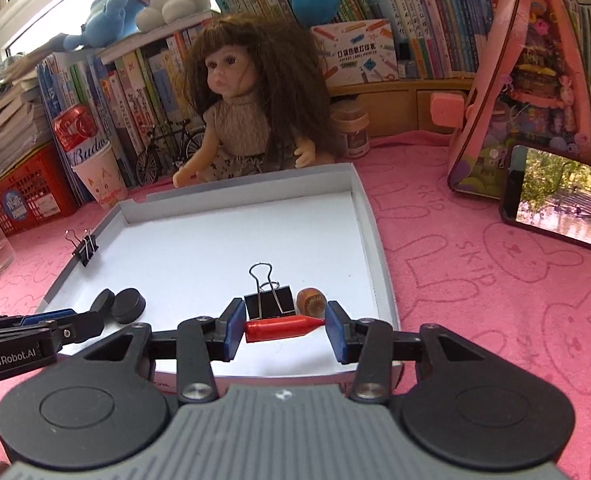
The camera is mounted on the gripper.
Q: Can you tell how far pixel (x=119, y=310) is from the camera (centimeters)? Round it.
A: 22 cm
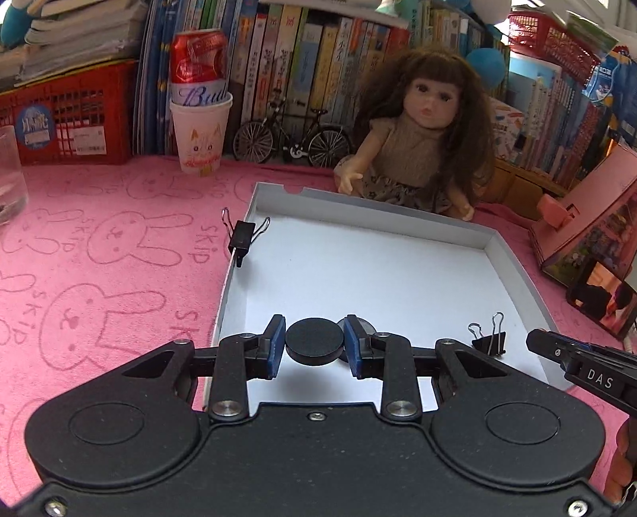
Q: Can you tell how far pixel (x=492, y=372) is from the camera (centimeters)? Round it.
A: 7 cm
